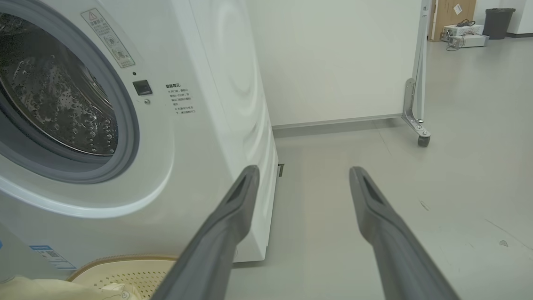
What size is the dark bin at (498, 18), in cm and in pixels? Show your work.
True span ≈ 28.0 cm
Edge pixels: (497, 39), (500, 8)
Span in pixels = √((500 − 497)² + (39 − 8)²) = 31 px
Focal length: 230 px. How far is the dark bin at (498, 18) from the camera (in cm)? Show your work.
Depth = focal length × true span / span in pixels = 230 × 28.0 / 31 = 207.7 cm
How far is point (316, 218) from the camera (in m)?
0.71
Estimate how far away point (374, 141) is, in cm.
103.4
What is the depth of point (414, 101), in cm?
102.0
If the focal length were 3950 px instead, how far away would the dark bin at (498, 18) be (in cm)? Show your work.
Depth = focal length × true span / span in pixels = 3950 × 28.0 / 31 = 3567.7 cm
